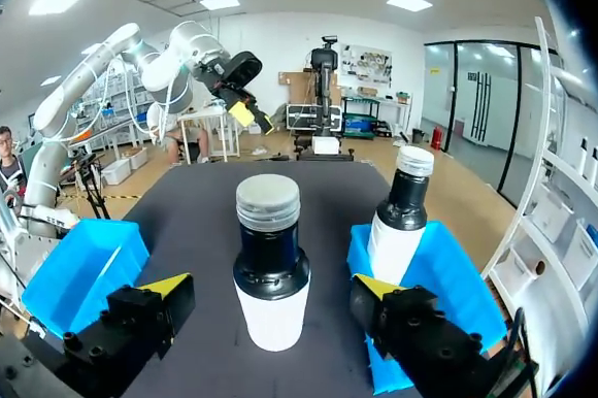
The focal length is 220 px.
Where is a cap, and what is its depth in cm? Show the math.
Pixel: (267, 197)
Edge pixels: (236, 203), (299, 203)
Apparent size = 299 - 236 = 63 px
Real size ~ 3.7 cm
Distance from the camera = focal length * real size / apparent size = 220 * 3.7 / 63 = 12.9 cm
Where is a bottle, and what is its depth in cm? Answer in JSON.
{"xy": [271, 267], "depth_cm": 14.4}
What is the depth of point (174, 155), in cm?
202.9
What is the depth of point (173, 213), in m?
0.450
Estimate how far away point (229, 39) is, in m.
3.281
